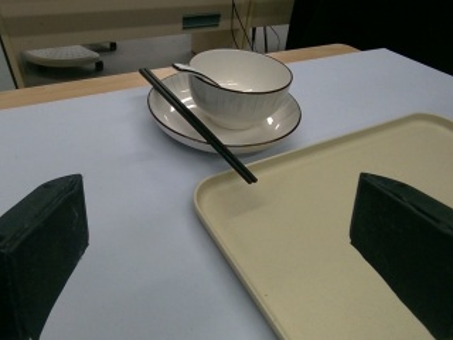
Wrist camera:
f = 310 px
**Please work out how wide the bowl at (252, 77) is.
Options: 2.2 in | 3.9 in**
3.9 in

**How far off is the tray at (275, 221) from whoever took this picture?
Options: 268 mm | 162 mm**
268 mm

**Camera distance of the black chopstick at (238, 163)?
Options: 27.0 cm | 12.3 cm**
27.0 cm

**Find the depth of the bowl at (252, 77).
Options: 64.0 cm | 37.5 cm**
37.5 cm

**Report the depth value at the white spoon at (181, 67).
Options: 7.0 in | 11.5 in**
11.5 in

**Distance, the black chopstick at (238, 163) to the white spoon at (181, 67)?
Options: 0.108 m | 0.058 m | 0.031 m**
0.108 m

